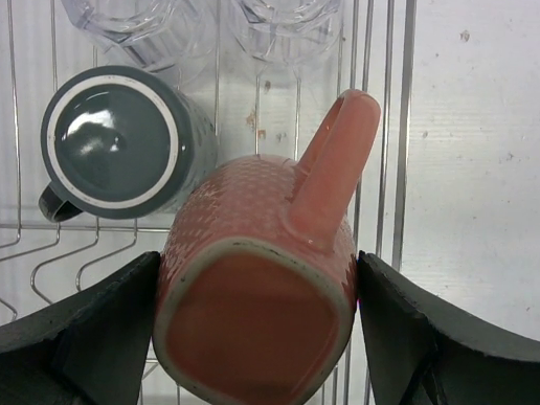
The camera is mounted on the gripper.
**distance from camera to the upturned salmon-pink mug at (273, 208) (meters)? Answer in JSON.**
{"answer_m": 0.120}

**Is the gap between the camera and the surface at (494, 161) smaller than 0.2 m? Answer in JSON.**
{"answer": false}

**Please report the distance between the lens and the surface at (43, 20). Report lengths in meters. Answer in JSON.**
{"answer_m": 0.323}

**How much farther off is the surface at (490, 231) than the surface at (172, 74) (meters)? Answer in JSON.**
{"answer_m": 0.057}

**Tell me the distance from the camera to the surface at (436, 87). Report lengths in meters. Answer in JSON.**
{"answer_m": 0.328}

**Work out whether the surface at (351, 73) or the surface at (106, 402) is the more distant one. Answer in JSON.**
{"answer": "surface at (351, 73)"}

